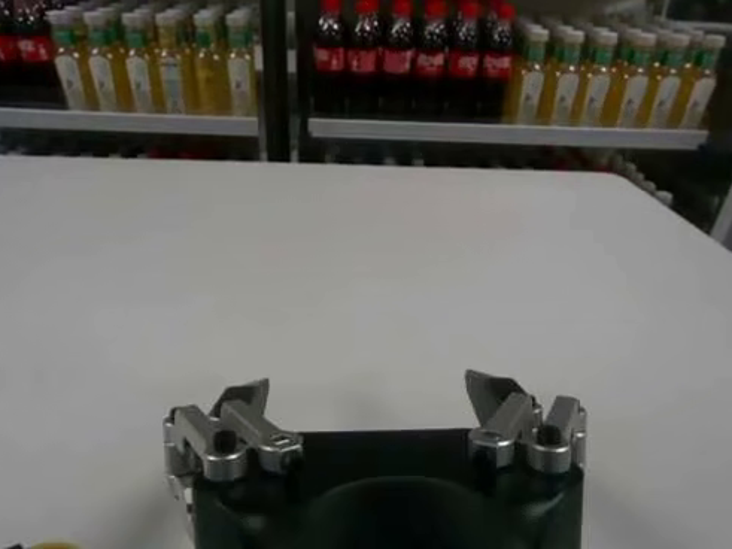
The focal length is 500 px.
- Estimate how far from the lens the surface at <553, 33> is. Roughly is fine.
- About 103 cm
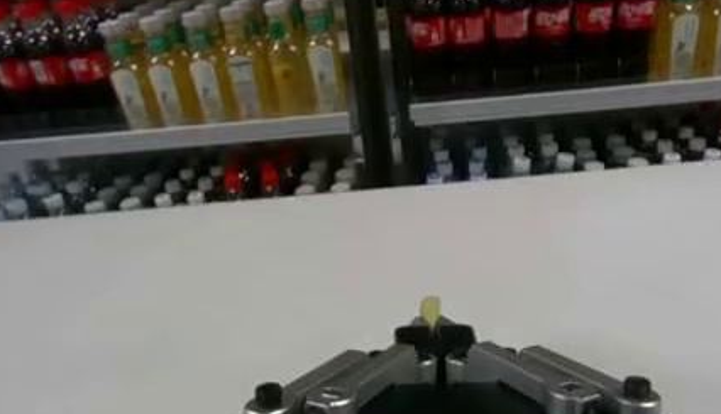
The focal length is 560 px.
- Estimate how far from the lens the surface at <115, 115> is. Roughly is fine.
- About 110 cm
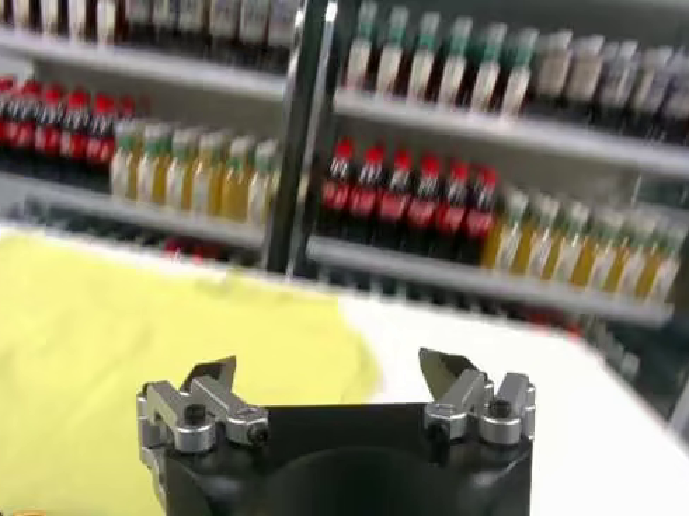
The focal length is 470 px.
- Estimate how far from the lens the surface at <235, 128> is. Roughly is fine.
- About 114 cm
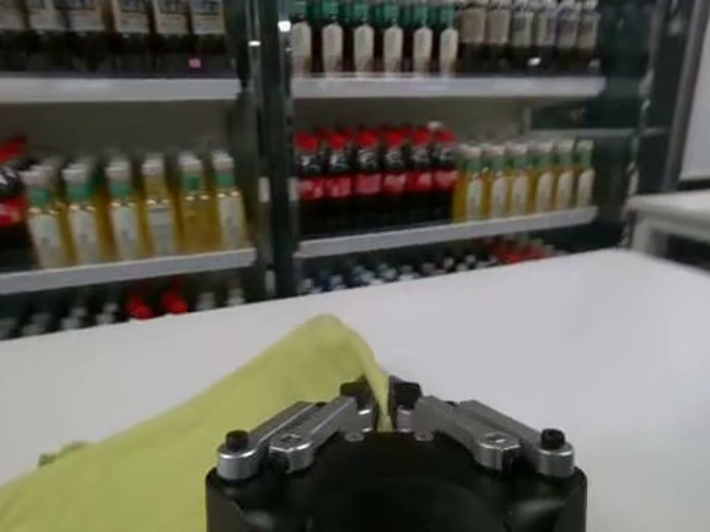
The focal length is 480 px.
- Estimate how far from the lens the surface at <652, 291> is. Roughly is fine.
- About 62 cm
